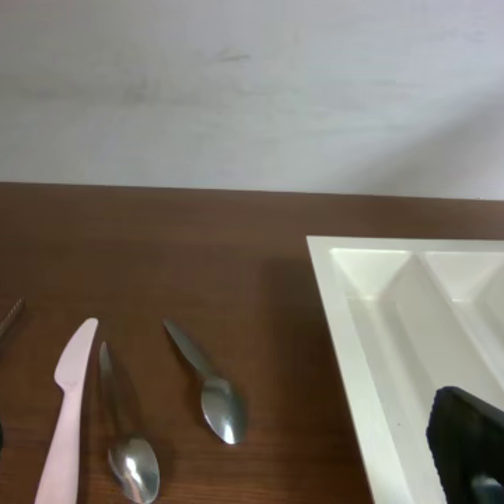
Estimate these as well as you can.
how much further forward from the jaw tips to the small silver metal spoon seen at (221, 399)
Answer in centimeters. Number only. 14.6
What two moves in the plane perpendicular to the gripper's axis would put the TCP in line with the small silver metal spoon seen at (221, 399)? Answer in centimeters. 0.2 to the right / 13.7 down
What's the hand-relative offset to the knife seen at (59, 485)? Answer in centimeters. 8.9 to the left / 15.7 down / 10.0 forward
